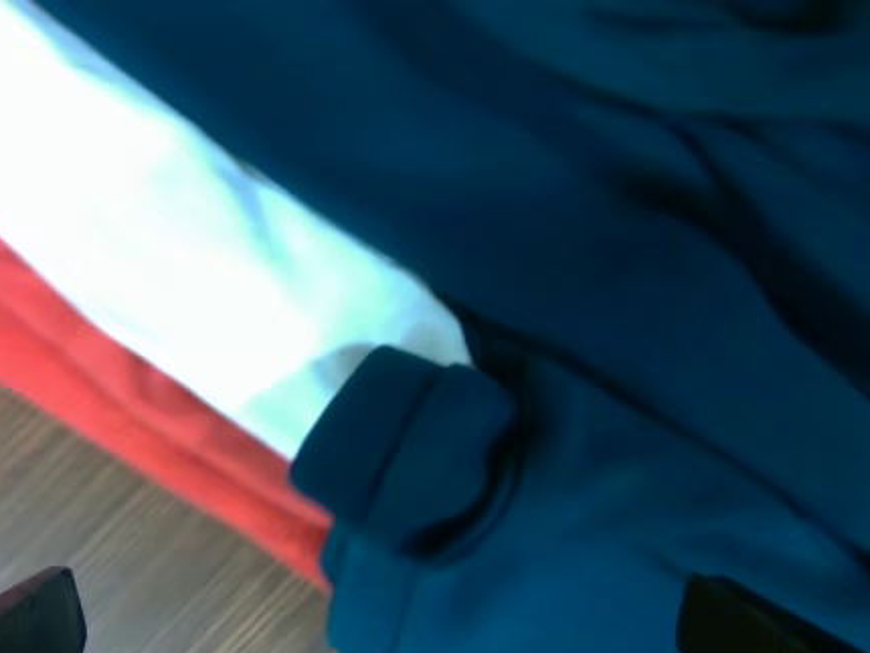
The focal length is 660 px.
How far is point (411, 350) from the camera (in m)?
0.174
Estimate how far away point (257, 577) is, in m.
0.195
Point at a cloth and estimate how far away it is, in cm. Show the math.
Pixel: (191, 259)
Opposite edges: (43, 276), (163, 108)
Apparent size = √((163 − 43)² + (276 − 108)²) = 206 px
Physical size ≈ 5.4 cm
Depth = focal length × physical size / apparent size = 660 × 5.4 / 206 = 17.3 cm
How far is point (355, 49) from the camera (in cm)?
18.4
